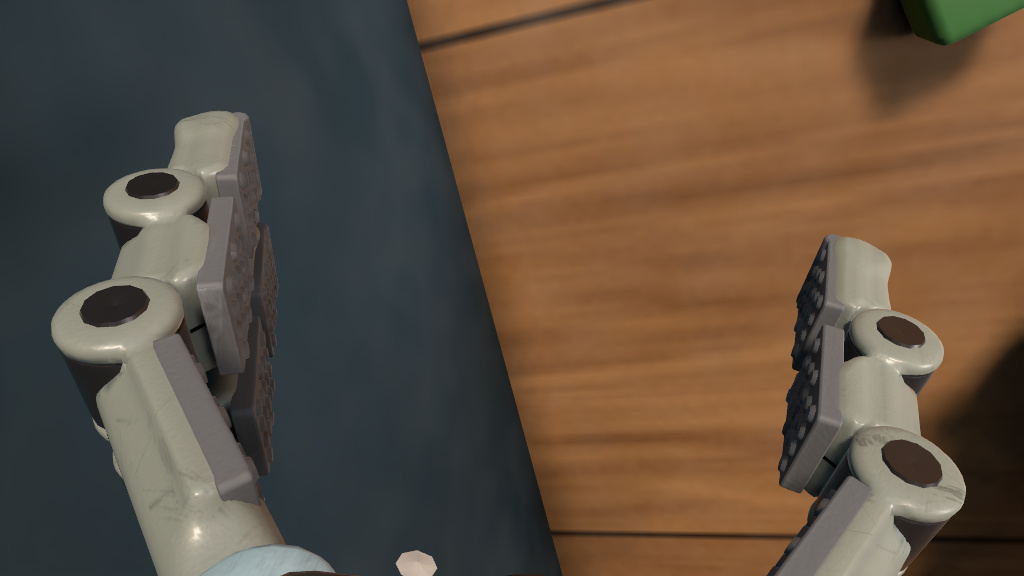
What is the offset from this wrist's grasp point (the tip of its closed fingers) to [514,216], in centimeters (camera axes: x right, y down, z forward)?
(-0.3, -4.6, 38.8)

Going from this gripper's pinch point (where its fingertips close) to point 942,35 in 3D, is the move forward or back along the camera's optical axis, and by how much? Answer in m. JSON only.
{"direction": "forward", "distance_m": 0.219}

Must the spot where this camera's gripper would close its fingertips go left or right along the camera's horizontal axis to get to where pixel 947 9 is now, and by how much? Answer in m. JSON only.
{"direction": "right", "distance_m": 0.229}

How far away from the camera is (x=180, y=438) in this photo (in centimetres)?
7.1

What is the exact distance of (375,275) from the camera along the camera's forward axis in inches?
15.67

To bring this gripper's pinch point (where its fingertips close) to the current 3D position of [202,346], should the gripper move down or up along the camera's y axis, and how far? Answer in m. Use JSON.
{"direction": "down", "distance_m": 0.020}

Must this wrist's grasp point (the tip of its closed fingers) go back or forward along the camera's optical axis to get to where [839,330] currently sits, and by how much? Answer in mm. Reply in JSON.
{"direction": "back", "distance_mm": 31}

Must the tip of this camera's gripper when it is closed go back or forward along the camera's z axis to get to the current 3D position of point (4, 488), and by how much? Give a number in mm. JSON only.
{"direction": "forward", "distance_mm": 44}

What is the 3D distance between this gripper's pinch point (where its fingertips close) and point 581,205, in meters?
0.377

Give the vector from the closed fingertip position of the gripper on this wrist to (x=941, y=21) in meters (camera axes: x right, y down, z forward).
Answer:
(0.228, -0.134, 0.216)

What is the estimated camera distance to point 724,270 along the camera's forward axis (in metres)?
0.510

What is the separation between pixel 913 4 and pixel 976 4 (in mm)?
31

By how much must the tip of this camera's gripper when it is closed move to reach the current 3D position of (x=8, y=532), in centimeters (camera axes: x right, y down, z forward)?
(-14.9, 8.1, 4.4)

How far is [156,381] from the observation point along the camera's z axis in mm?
77

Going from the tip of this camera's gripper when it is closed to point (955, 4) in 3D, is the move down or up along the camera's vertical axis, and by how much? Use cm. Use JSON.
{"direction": "up", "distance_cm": 14.1}

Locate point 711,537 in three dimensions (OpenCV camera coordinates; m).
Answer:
(0.189, 0.236, 0.629)

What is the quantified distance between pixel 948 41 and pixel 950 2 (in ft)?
0.067

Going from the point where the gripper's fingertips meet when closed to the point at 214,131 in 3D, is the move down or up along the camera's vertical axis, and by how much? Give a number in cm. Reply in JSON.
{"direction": "up", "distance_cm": 1.8}

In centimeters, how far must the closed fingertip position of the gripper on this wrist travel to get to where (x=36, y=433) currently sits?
16.7

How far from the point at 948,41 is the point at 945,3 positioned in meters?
0.021
